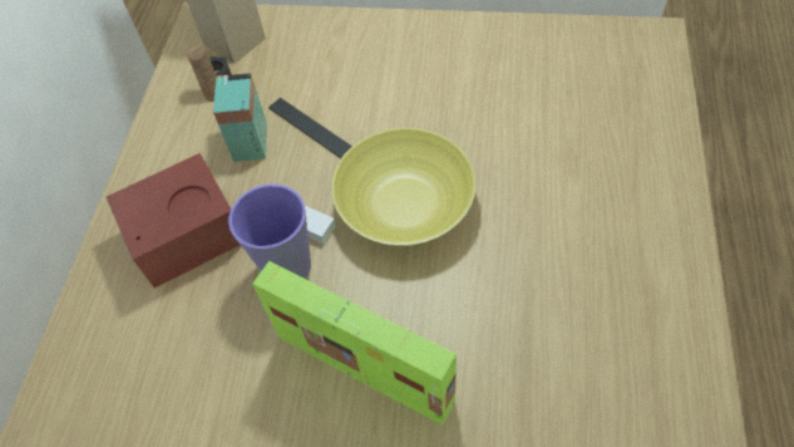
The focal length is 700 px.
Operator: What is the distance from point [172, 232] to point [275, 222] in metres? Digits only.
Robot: 0.115
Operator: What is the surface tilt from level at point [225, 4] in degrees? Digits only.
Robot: 90
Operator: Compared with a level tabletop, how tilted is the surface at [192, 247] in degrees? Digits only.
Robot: 90
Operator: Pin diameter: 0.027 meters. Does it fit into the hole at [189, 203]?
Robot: yes
